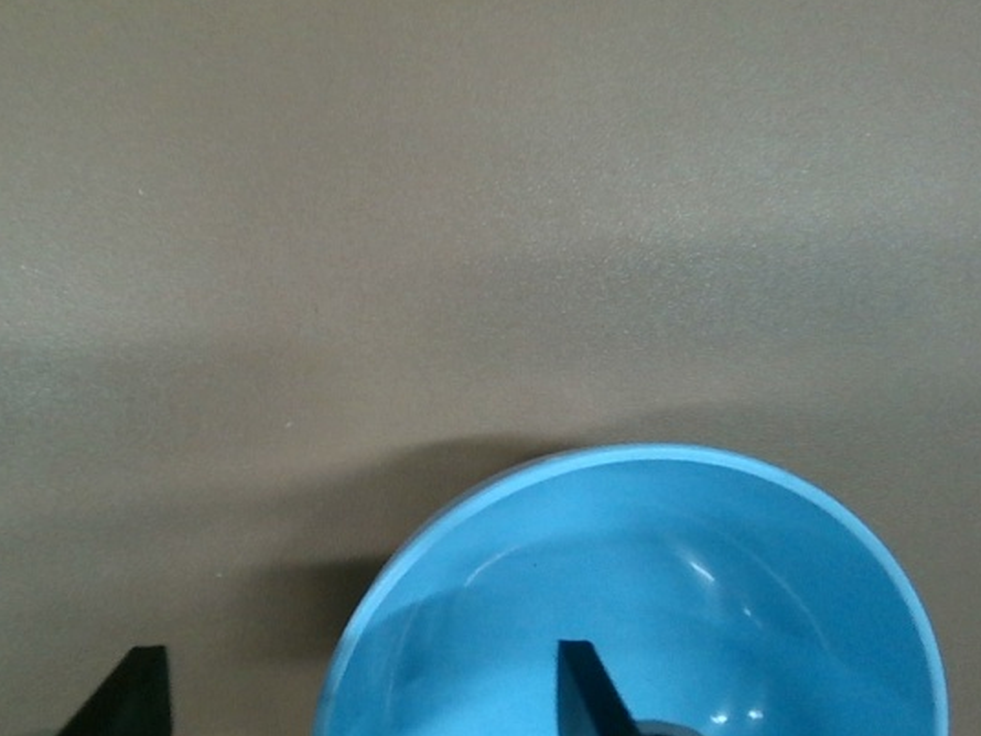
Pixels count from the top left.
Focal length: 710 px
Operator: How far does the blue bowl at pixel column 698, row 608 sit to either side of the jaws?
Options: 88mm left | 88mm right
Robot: 88mm right
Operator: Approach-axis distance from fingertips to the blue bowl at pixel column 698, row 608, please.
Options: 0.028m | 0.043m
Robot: 0.028m
